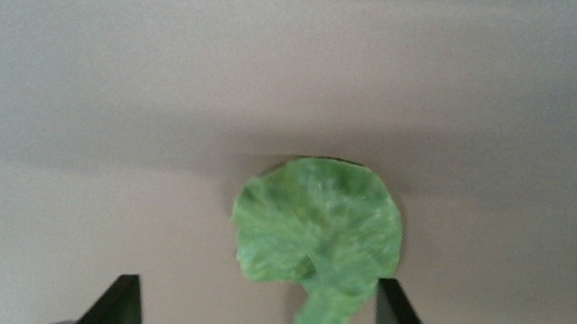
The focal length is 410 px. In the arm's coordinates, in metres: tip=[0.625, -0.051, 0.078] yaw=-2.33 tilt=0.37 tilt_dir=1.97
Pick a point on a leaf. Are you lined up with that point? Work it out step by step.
Leaf: at (318, 222)
Where the gripper would land: (288, 197)
Offset right in the picture ≈ 0.019 m
Offset up in the picture ≈ -0.015 m
Picture right, in the arm's axes = (cos(yaw), sin(yaw)) = (cos(-2.33), sin(-2.33)) = (-0.688, -0.725)
Picture up, in the arm's axes = (-sin(yaw), cos(yaw)) = (0.725, -0.688)
Move = offset right × picture right + offset up × picture up = 0.019 × (-0.688, -0.725) + (-0.015) × (0.725, -0.688) = (-0.024, -0.003) m
Target = tip + move = (0.625, -0.051) + (-0.024, -0.003) = (0.601, -0.054) m
Distance to move = √((-0.024)² + (-0.003)²) = 0.024 m
Lined up (within 0.02 m)? 0.024 ≥ 0.02, so no
